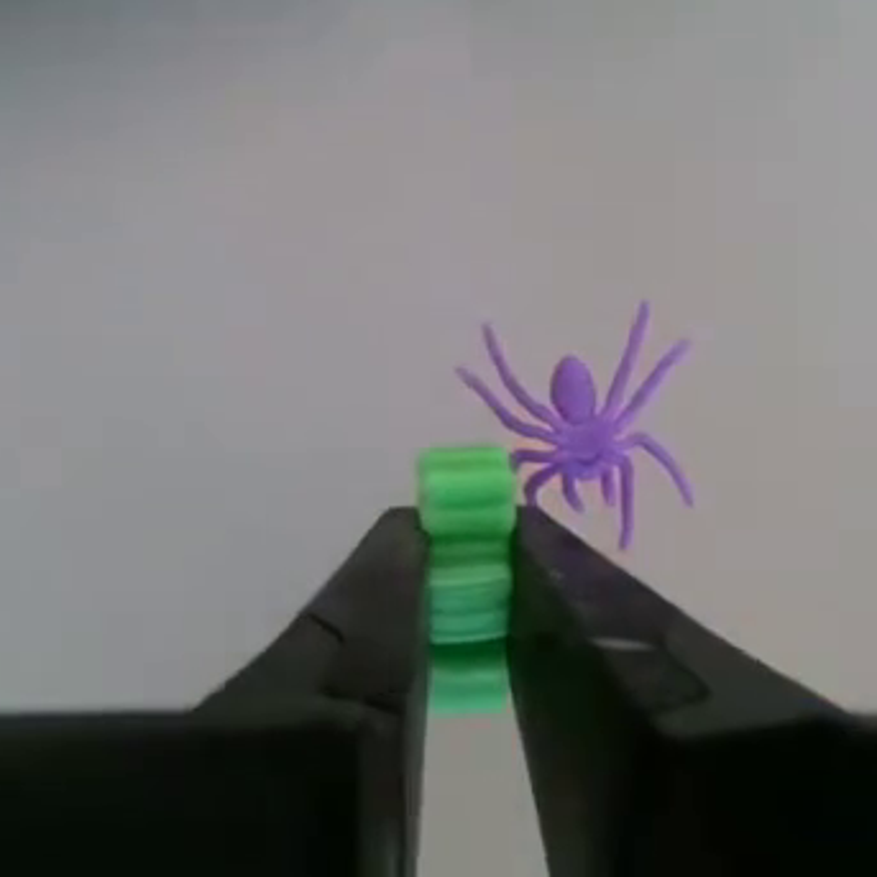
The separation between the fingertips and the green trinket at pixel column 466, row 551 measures 10 millimetres.
